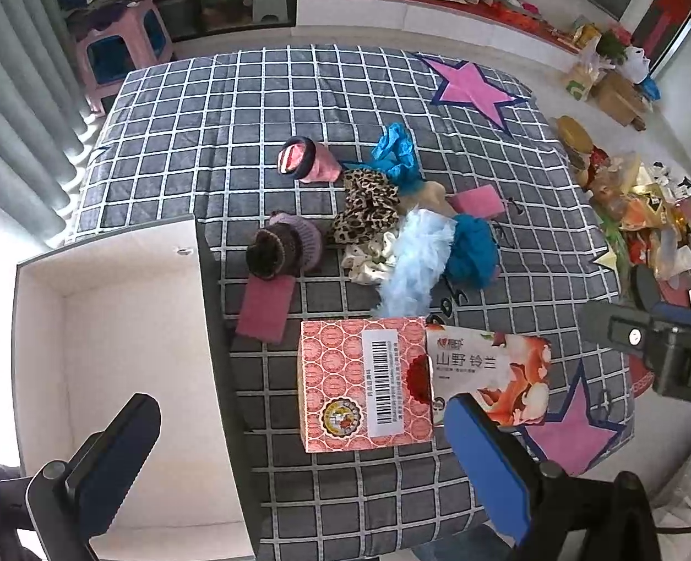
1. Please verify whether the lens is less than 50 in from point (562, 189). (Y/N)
Y
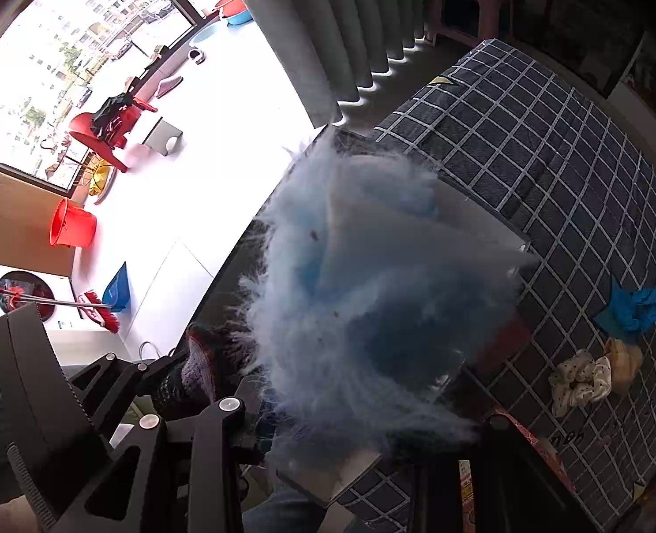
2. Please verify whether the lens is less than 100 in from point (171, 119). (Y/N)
Y
